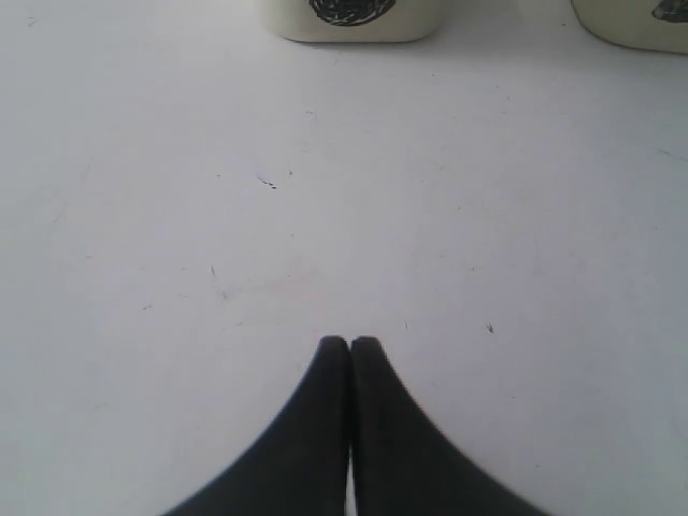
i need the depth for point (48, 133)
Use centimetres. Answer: Approximately 32.8cm.
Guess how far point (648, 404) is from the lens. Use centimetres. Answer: Approximately 23.3cm.
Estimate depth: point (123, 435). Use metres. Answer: Approximately 0.208m.
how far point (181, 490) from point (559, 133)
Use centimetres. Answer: Approximately 31.8cm.
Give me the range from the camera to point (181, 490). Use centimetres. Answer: Approximately 19.5cm.
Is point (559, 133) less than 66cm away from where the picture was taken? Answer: Yes.
